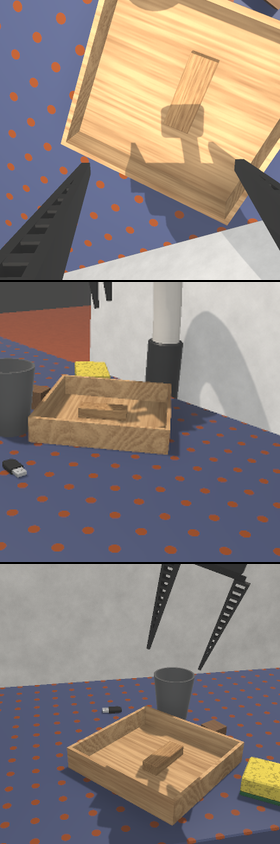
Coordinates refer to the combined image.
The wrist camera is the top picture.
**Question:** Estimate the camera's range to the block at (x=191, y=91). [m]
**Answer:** Around 0.288 m.

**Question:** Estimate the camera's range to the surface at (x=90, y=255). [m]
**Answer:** Around 0.439 m.

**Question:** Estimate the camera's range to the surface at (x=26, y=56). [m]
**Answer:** Around 0.343 m.

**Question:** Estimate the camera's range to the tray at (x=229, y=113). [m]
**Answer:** Around 0.303 m.

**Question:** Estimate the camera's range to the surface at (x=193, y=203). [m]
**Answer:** Around 0.318 m.

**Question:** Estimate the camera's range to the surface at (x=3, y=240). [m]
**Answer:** Around 0.480 m.

